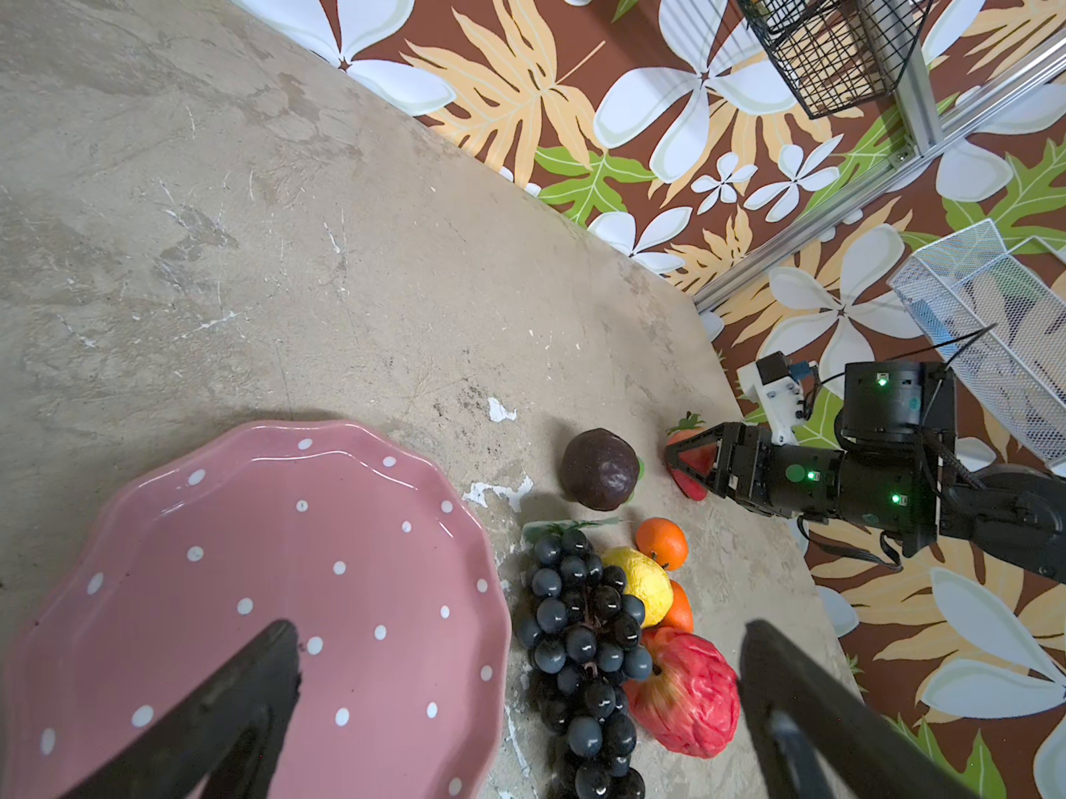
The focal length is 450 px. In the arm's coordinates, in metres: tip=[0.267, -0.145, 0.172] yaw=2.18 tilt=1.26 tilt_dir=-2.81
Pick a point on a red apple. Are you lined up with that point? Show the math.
Red apple: pixel (684, 703)
Going straight down, the gripper lands at: (276, 718)
Offset right in the image ≈ 0.218 m
Offset up in the image ≈ 0.015 m
Image right, in the arm's axes = (cos(yaw), sin(yaw)) = (cos(2.18), sin(2.18)) = (-0.572, 0.820)
Image up, in the arm's axes = (-sin(yaw), cos(yaw)) = (-0.820, -0.572)
Move = offset right · image right + offset up · image up = 0.218 · (-0.572, 0.820) + 0.015 · (-0.820, -0.572) = (-0.137, 0.170) m
Target = tip + move = (0.267, -0.145) + (-0.137, 0.170) = (0.130, 0.025) m
Length of the move = √((-0.137)² + 0.170²) = 0.218 m
Lined up (within 0.02 m)? 0.218 ≥ 0.02, so no
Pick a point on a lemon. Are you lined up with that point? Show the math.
Lemon: pixel (657, 589)
Going straight down, the gripper lands at: (276, 718)
Offset right in the image ≈ 0.216 m
Offset up in the image ≈ 0.079 m
Image right, in the arm's axes = (cos(yaw), sin(yaw)) = (cos(2.18), sin(2.18)) = (-0.572, 0.820)
Image up, in the arm's axes = (-sin(yaw), cos(yaw)) = (-0.820, -0.572)
Move = offset right · image right + offset up · image up = 0.216 · (-0.572, 0.820) + 0.079 · (-0.820, -0.572) = (-0.188, 0.132) m
Target = tip + move = (0.267, -0.145) + (-0.188, 0.132) = (0.079, -0.013) m
Length of the move = √((-0.188)² + 0.132²) = 0.230 m
Lined up (within 0.02 m)? 0.230 ≥ 0.02, so no
